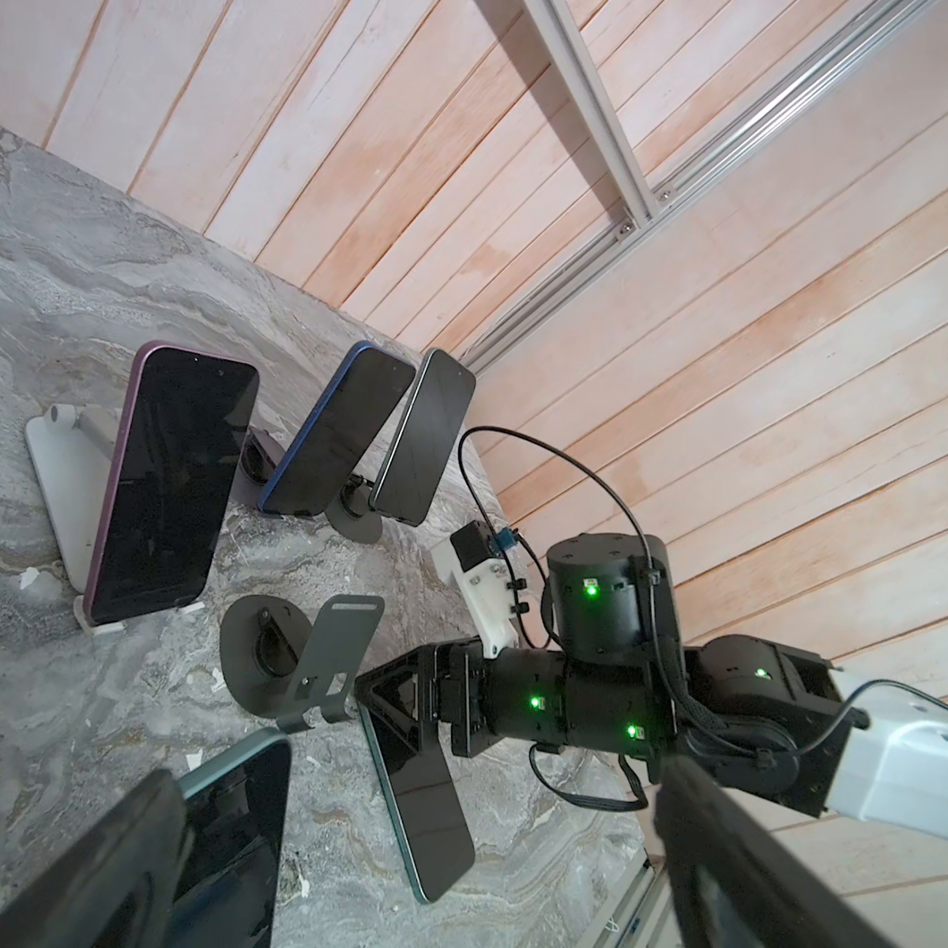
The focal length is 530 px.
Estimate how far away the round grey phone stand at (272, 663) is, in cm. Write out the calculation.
Real size ~ 9.0 cm
Edge pixels: (220, 663), (359, 663)
Size in pixels = 359 - 220 = 139 px
Distance = focal length * real size / size in pixels = 530 * 9.0 / 139 = 34.3 cm
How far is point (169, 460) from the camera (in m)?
0.28
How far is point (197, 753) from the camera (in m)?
0.31
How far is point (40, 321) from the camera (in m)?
0.37
